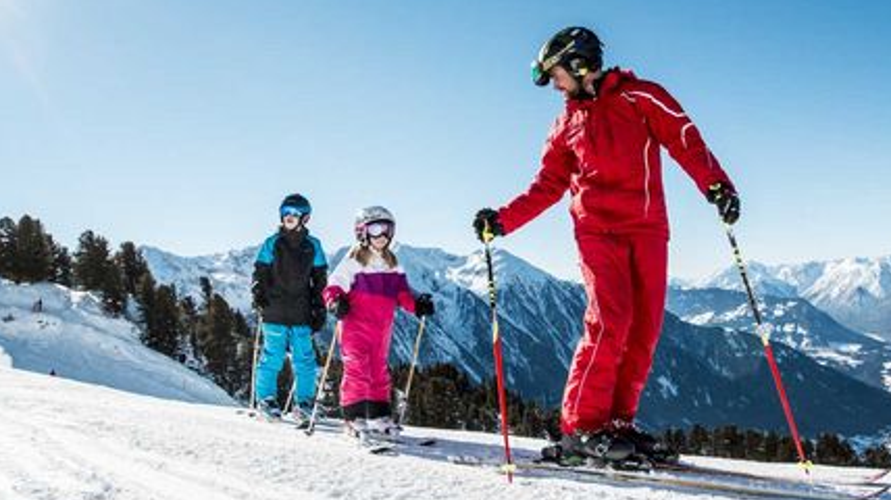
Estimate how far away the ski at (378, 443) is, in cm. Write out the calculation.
Opposite edges: (354, 440), (396, 449)
True size ≈ 35.3 cm
Apparent size = √((396 - 354)² + (449 - 440)²) = 43 px
Focal length ≈ 750 px
Distance from the camera = focal length · true size / apparent size = 750 · 35.3 / 43 = 615.7 cm
